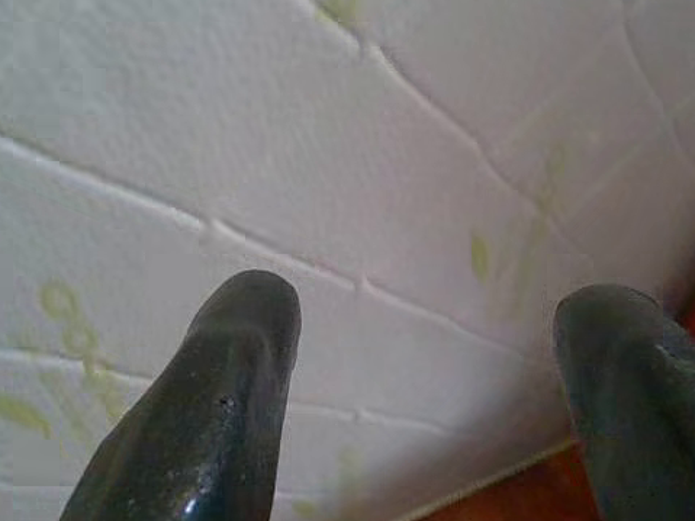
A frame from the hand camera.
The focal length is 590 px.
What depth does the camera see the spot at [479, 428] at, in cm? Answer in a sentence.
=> Relative to the camera, the spot at [479, 428] sits at a depth of 57.3 centimetres.
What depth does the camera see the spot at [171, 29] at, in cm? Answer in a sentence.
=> Relative to the camera, the spot at [171, 29] sits at a depth of 22.3 centimetres.
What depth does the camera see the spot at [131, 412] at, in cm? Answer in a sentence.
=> Relative to the camera, the spot at [131, 412] sits at a depth of 6.9 centimetres.
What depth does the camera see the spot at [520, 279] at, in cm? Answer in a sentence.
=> Relative to the camera, the spot at [520, 279] sits at a depth of 41.6 centimetres.
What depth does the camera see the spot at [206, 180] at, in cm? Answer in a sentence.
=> Relative to the camera, the spot at [206, 180] sits at a depth of 27.0 centimetres.
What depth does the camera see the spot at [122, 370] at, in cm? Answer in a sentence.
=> Relative to the camera, the spot at [122, 370] sits at a depth of 32.8 centimetres.
